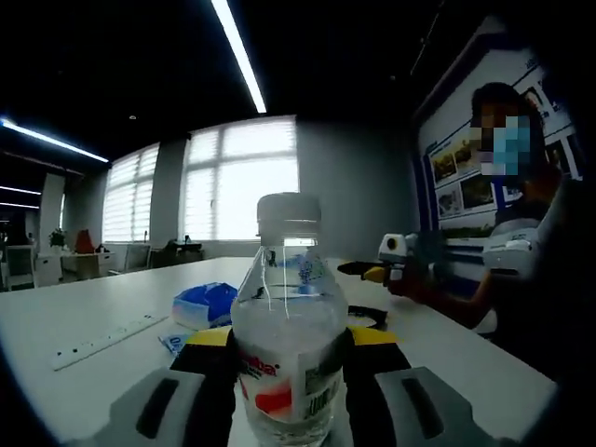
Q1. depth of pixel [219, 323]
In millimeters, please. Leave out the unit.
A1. 294

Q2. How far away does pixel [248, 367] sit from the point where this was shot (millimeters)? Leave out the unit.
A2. 82

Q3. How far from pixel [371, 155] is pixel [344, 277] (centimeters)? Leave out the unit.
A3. 212.2

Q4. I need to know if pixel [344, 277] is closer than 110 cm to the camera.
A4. yes

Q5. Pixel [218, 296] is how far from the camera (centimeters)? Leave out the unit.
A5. 34.4

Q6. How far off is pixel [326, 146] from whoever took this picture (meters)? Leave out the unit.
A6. 2.430

